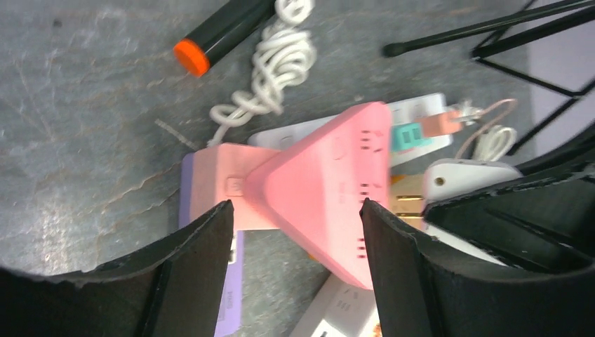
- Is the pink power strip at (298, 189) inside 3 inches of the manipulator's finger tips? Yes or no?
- Yes
